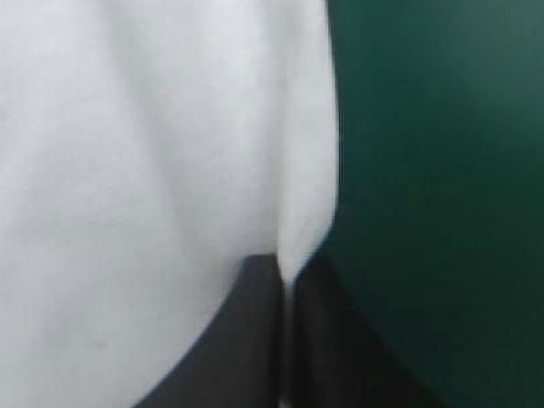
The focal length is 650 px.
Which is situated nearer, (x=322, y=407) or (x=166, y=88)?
(x=322, y=407)

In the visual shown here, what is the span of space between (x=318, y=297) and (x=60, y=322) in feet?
0.18

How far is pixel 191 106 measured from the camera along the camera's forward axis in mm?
108

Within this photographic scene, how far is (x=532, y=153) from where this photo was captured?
101mm

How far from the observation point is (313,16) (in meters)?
0.10

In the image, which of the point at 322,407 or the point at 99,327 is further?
the point at 99,327

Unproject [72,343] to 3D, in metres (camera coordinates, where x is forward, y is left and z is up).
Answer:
(0.130, 0.038, -0.026)

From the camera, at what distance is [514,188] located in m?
0.11

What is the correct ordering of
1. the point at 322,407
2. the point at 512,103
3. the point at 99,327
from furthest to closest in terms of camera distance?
the point at 99,327 → the point at 512,103 → the point at 322,407

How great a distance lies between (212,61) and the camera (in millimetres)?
104

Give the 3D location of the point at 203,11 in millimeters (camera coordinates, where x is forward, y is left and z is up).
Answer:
(101, 11, 30)

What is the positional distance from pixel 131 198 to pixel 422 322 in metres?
0.06

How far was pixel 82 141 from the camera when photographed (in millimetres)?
113

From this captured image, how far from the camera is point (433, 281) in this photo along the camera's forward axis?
0.12m

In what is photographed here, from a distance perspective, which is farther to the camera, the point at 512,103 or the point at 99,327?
the point at 99,327

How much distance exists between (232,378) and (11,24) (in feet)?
0.22

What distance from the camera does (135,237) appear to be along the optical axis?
120mm

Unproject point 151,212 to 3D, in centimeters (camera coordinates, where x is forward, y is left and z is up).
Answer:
(11.7, 2.1, -0.1)

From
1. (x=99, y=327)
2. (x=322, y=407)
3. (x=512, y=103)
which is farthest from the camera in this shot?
(x=99, y=327)

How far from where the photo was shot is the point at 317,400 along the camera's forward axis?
7.8cm

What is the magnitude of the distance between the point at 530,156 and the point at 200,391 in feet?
0.20
